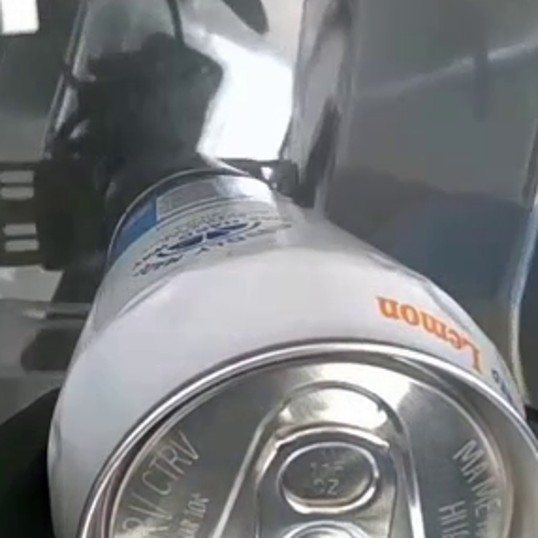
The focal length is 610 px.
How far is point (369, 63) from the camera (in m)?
0.17
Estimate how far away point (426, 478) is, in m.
0.07
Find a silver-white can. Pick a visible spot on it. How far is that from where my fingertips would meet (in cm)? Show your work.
Where the fingertips would meet: at (252, 415), depth ≈ 10.9 cm
Silver-white can: at (301, 486), depth ≈ 6.9 cm
Ahead = object depth − fingertip depth = 6.9 − 10.9 = -4.0 cm
Right of the fingertips ≈ 0.2 cm
Down from the fingertips ≈ 0.1 cm
Total distance = √(ahead² + right² + down²) = √((-4.0)² + 0.2² + 0.1²) = 4.0 cm
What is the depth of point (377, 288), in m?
0.07
